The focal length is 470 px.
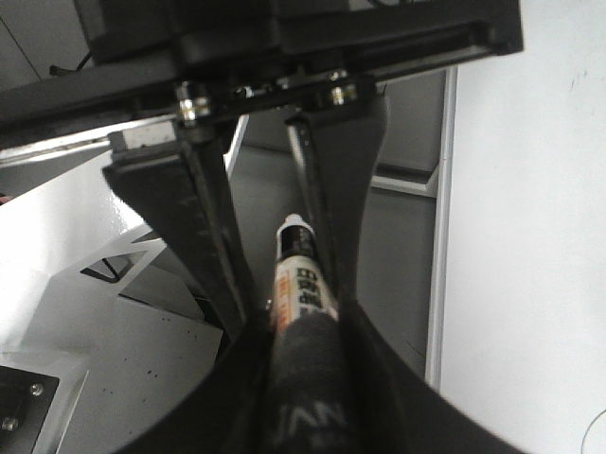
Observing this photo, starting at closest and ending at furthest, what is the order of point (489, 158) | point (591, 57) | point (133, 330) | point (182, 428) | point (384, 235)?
point (182, 428), point (591, 57), point (489, 158), point (133, 330), point (384, 235)

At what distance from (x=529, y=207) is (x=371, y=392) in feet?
1.39

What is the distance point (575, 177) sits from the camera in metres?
0.41

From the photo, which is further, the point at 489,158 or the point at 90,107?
the point at 489,158

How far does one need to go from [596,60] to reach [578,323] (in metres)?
0.25

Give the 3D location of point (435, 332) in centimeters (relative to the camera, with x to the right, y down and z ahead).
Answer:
(13.7, 11.8, 47.6)

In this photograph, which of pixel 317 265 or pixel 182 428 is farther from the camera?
pixel 317 265

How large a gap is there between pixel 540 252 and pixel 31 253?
49.0 centimetres

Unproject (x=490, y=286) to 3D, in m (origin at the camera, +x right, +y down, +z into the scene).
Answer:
(0.181, 0.067, 0.446)

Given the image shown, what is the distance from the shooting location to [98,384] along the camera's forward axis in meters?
0.57

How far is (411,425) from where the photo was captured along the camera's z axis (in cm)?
6.6

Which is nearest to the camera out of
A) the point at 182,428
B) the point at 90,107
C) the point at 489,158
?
the point at 182,428

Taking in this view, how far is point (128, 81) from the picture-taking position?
10.2 centimetres

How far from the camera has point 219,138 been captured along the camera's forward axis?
123 millimetres

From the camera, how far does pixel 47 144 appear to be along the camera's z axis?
119 millimetres

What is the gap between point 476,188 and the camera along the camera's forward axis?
1.675 ft

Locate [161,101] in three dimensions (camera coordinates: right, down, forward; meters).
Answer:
(-0.034, -0.028, 0.114)

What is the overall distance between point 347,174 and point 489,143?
1.458 feet

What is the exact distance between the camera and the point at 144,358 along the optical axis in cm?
66.4

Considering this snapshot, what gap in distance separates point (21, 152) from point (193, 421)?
0.09 m

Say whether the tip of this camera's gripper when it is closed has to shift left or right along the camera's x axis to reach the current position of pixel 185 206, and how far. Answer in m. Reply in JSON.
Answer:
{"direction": "left", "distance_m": 0.034}

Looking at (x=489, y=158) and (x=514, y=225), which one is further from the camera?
(x=489, y=158)

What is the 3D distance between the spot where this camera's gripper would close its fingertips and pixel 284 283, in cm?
1.9

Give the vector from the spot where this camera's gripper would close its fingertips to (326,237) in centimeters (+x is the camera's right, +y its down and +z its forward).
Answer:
(0.5, -2.5, 2.2)

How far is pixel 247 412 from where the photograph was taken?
0.07 m

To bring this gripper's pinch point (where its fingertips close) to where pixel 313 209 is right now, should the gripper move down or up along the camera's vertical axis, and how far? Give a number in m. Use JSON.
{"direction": "up", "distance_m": 0.034}
